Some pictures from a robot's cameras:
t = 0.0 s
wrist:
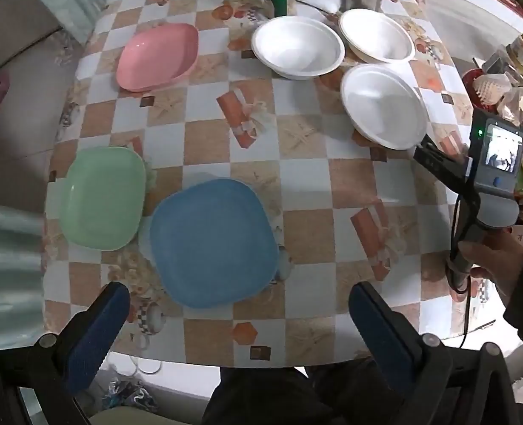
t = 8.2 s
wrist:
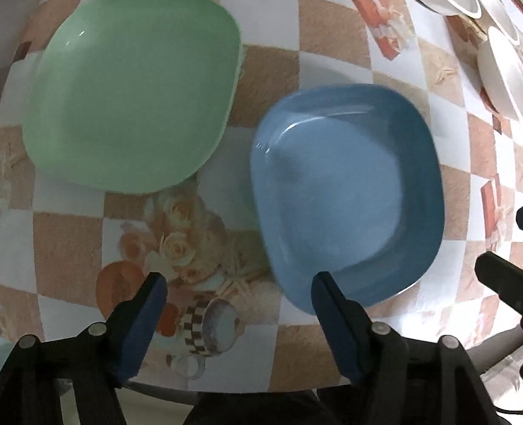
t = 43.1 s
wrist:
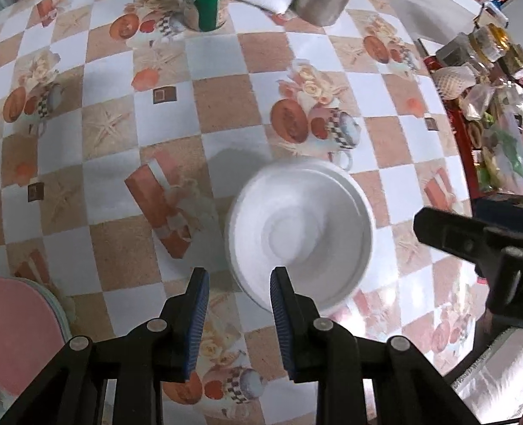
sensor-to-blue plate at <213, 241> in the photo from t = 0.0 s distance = 30.5 cm
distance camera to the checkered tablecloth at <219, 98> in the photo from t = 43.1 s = 24.4 cm
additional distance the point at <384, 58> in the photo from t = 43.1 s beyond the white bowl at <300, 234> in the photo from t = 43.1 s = 4.8 cm
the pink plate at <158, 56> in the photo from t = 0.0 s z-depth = 35.3 cm
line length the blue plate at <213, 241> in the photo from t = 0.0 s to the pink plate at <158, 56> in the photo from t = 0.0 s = 31.7 cm
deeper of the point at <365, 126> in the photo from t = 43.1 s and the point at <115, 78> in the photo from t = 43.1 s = the point at <365, 126> in the photo from t = 43.1 s
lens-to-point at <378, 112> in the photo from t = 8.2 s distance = 16.2 cm
